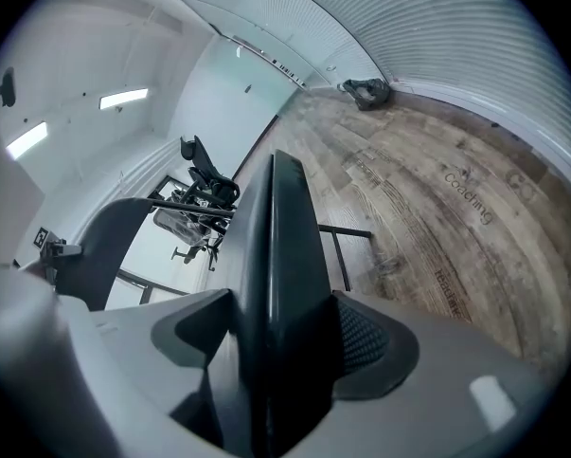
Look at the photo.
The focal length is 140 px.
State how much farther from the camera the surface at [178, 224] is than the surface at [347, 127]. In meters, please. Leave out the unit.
0.7
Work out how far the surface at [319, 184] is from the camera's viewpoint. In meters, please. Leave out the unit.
0.9
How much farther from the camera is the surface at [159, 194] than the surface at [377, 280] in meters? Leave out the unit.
1.0
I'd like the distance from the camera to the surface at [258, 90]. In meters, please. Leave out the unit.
2.5
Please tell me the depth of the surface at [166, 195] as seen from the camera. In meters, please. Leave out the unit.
2.9
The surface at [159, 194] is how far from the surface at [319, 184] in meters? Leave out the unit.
1.9
